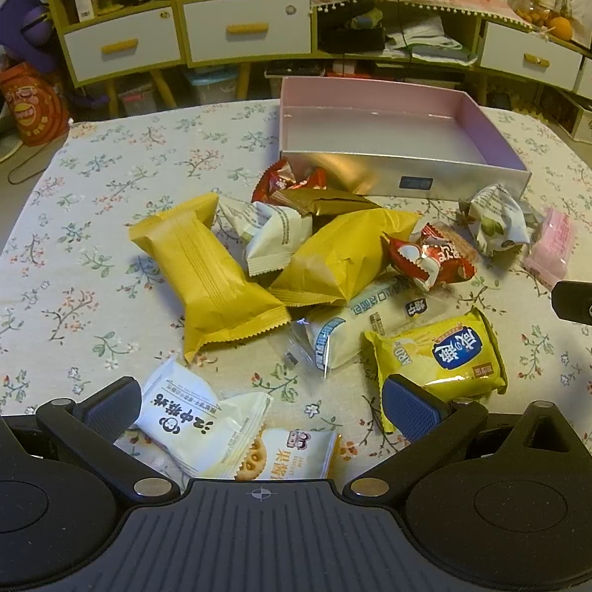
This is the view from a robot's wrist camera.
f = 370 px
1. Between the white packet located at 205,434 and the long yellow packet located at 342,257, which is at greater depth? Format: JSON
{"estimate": "long yellow packet"}
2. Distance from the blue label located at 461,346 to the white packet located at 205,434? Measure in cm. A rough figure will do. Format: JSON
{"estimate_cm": 16}
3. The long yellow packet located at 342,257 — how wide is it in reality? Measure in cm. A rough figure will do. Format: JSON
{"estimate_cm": 5}
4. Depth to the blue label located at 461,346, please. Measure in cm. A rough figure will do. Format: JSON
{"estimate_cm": 20}
